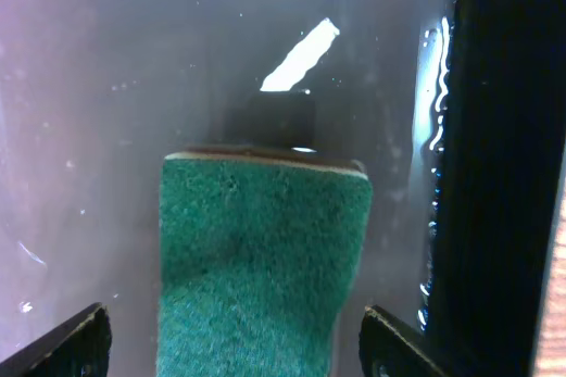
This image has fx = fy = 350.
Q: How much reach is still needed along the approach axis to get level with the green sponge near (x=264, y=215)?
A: 0.9 cm
